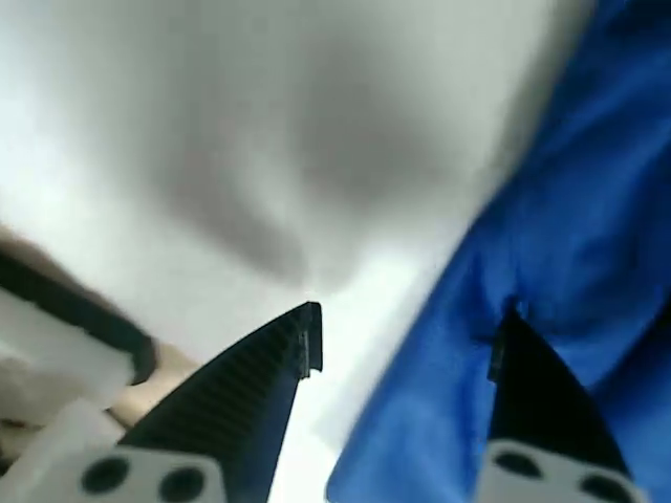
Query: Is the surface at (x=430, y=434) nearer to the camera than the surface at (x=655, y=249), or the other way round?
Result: The surface at (x=655, y=249).
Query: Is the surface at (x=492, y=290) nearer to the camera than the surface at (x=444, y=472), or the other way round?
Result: The surface at (x=492, y=290).
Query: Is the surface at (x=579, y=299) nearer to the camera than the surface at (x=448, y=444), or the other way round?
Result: The surface at (x=579, y=299).
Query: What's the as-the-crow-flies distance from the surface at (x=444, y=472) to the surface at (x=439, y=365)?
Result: 0.05 m.
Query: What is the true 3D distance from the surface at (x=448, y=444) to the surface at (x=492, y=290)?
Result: 0.06 m.
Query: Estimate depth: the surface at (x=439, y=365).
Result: 0.14 m.
